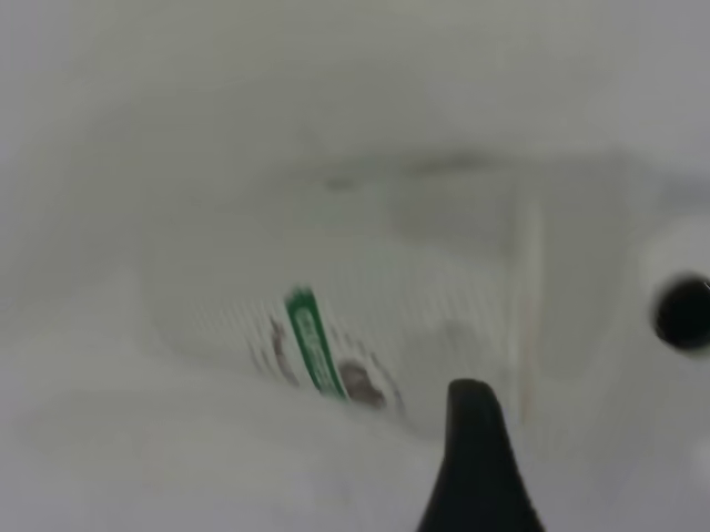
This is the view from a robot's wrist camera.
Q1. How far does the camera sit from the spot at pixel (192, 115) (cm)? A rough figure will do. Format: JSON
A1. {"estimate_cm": 28}

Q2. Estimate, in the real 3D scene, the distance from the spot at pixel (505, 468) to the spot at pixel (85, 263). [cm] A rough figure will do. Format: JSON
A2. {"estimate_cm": 24}

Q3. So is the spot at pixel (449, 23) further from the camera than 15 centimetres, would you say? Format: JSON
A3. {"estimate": true}

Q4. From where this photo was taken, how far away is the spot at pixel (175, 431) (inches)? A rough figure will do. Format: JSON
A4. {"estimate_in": 11}

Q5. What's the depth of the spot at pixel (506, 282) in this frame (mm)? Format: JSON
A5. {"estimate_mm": 259}

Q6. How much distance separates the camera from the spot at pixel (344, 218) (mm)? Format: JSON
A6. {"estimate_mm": 271}

